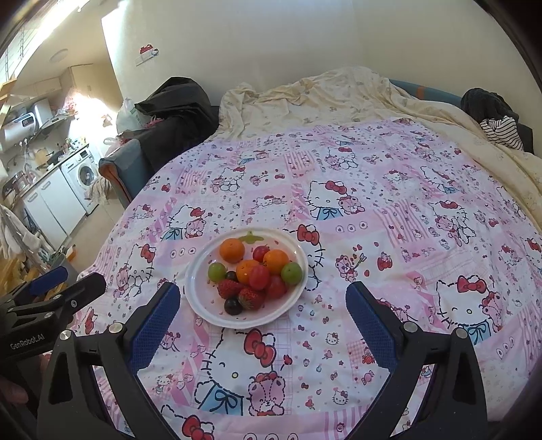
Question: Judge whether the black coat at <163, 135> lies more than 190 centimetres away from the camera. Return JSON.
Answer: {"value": false}

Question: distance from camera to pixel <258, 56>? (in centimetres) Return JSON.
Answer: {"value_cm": 115.2}

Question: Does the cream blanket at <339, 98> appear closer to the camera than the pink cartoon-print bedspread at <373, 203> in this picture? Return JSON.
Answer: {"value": false}

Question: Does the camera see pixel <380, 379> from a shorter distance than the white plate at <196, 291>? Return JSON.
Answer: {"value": true}

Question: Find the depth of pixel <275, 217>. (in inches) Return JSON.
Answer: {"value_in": 16.3}

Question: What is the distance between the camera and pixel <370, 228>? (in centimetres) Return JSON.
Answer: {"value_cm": 32.6}

